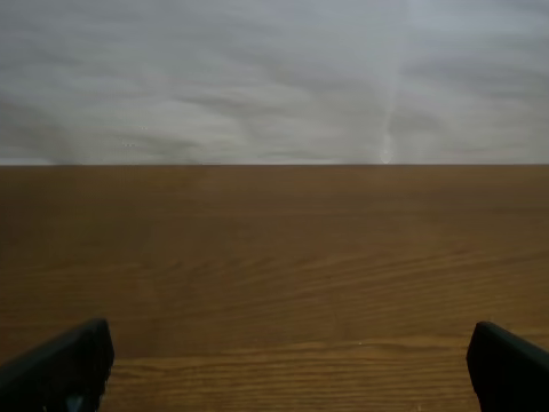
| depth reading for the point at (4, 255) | 412 millimeters |
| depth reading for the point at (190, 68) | 567 millimeters |
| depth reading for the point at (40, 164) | 620 millimeters |
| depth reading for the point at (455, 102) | 624 millimeters |
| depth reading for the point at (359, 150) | 656 millimeters |
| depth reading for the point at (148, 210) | 505 millimeters |
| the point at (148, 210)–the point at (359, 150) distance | 371 millimeters |
